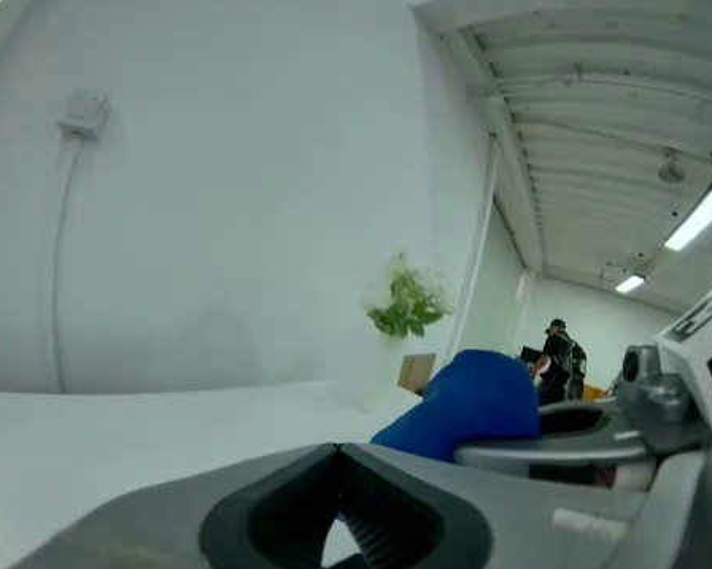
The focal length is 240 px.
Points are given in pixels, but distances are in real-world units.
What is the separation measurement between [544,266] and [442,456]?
539.7cm

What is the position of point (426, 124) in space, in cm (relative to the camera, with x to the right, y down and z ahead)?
(32.8, -73.4, 100.8)

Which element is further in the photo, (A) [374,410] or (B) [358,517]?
(A) [374,410]

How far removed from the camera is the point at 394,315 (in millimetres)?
409

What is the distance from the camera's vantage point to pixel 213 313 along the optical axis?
0.511 m

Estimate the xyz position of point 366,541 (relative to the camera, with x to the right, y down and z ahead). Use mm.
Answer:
(7, 100, 63)

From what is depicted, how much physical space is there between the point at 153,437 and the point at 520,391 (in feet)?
1.333

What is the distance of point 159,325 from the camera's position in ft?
1.387

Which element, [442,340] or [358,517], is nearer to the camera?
[358,517]

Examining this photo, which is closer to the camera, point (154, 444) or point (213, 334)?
point (154, 444)

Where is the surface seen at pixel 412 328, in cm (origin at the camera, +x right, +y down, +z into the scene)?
(10.2, 7.7, 41.9)

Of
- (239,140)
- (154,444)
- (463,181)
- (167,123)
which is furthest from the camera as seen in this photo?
(463,181)

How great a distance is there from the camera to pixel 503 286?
3.037 meters

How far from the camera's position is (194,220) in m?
0.461

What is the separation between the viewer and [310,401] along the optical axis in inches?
17.51

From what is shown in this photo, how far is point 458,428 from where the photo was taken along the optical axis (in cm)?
11.6

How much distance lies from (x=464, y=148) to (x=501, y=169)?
966 millimetres

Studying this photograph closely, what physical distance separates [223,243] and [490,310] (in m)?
3.051

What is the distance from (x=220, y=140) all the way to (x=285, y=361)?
613 millimetres

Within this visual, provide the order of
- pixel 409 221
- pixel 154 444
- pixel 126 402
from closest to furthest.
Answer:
pixel 154 444
pixel 126 402
pixel 409 221

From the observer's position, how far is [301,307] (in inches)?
27.09

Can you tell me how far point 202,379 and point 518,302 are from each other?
198.92 inches

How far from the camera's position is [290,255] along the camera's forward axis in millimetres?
643
